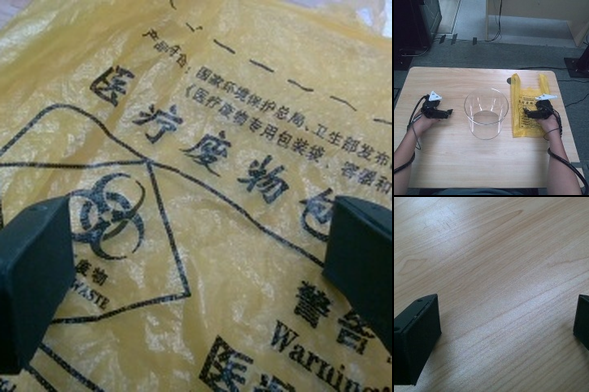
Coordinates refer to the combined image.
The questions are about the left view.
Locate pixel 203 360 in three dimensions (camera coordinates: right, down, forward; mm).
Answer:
(2, 43, 93)

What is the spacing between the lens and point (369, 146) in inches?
4.86

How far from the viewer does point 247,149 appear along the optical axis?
125 millimetres

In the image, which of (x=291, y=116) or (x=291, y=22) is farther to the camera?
(x=291, y=22)

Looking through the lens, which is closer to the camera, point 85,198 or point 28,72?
point 85,198

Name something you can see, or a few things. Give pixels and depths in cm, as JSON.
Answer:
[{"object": "yellow bag", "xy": [217, 164], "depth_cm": 12.1}]

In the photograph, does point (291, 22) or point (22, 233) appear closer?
point (22, 233)

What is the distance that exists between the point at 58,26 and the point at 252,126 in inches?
3.53

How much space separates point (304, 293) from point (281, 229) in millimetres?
24

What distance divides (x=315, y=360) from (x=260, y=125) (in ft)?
0.25

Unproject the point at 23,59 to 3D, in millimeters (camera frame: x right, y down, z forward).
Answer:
(-68, -54, 135)

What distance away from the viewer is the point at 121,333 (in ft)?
0.31

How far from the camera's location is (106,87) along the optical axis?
0.440 ft

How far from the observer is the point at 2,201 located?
0.344 ft

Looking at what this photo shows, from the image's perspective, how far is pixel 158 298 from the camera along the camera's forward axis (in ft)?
0.33

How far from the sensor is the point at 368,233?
78mm

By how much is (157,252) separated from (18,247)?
0.154 ft

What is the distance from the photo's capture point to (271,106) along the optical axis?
134mm
